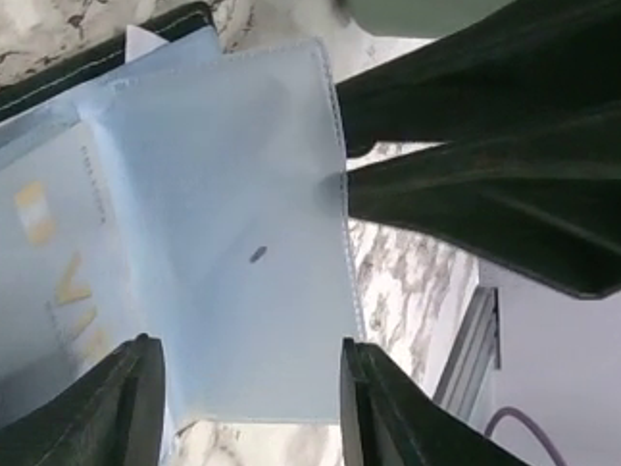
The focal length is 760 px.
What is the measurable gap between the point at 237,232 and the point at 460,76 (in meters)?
0.065

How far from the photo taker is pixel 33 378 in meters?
0.137

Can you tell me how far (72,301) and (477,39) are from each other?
0.107 metres

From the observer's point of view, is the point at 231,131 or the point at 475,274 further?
the point at 475,274

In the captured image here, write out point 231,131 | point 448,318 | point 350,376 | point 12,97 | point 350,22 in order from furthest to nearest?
point 448,318, point 350,22, point 231,131, point 12,97, point 350,376

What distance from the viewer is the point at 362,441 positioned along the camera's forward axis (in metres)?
0.122

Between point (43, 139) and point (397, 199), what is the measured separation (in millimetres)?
80

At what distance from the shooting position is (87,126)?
6.33 inches

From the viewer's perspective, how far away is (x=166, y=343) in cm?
19.7

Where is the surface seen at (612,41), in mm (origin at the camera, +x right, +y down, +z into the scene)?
(68, -43, 172)

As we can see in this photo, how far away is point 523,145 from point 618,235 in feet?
0.133

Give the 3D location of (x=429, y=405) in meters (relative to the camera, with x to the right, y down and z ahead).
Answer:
(0.017, 0.025, 0.107)

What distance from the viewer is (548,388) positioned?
29.77 inches

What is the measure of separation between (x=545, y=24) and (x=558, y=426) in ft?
2.232

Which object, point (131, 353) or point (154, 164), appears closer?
point (131, 353)

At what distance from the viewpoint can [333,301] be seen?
18.6 centimetres

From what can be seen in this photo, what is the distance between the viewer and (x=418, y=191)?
0.175 m

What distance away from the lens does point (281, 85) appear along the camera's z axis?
0.172 meters

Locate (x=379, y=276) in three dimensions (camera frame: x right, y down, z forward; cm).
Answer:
(3.7, 2.3, 40.6)

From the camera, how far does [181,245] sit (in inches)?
7.44

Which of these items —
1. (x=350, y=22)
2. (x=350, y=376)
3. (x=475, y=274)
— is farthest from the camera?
(x=475, y=274)

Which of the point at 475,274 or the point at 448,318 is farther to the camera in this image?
the point at 475,274
